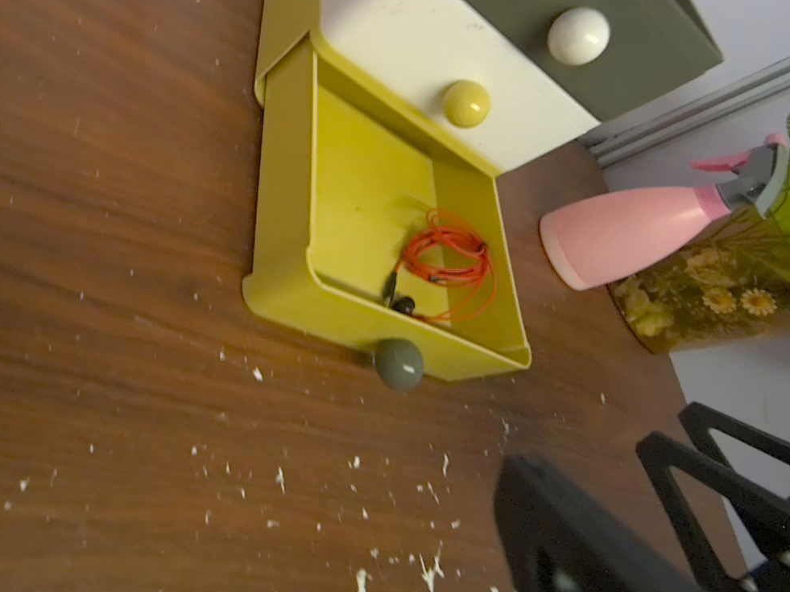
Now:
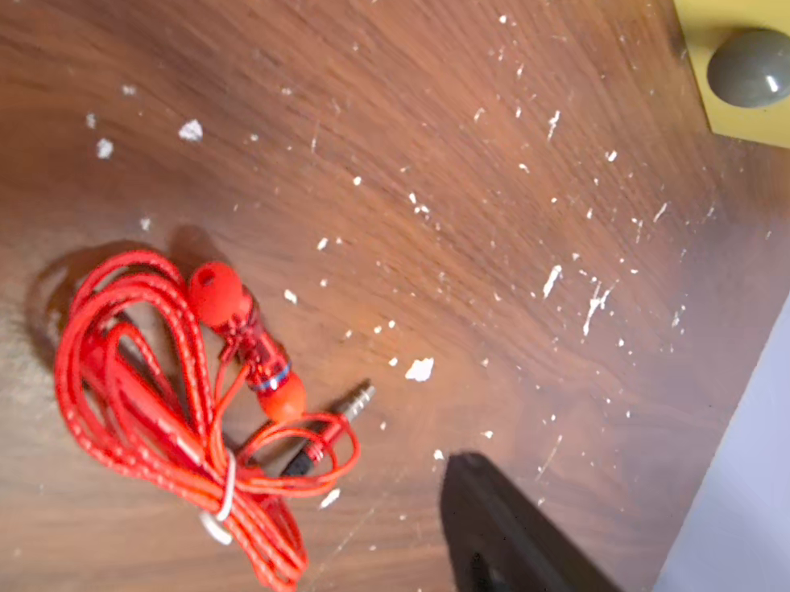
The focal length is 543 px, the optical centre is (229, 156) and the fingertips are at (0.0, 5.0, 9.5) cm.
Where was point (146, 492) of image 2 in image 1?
out of view
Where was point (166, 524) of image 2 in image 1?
out of view
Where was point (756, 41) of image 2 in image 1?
[388, 348]
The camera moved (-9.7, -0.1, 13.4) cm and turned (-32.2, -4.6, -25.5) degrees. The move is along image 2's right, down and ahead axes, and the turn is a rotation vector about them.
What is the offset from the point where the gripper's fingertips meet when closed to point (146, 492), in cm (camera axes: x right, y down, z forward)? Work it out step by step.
Match in image 1: out of view, so can't triangulate
Depth ≈ 12.5 cm
Right of the camera ≈ -1.9 cm
Down from the camera ≈ 7.2 cm
Offset = (right, down, depth) - fingertips = (-1.9, 7.2, 12.5) - (0.0, 5.0, 9.5) = (-1.9, 2.2, 3.0) cm
Would the fingertips close on that exact spot? no
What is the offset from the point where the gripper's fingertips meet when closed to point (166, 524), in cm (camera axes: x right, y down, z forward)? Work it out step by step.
Match in image 1: out of view, so can't triangulate
Depth ≈ 13.1 cm
Right of the camera ≈ -1.5 cm
Down from the camera ≈ 8.3 cm
Offset = (right, down, depth) - fingertips = (-1.5, 8.3, 13.1) - (0.0, 5.0, 9.5) = (-1.5, 3.3, 3.6) cm
Would the fingertips close on that exact spot? no
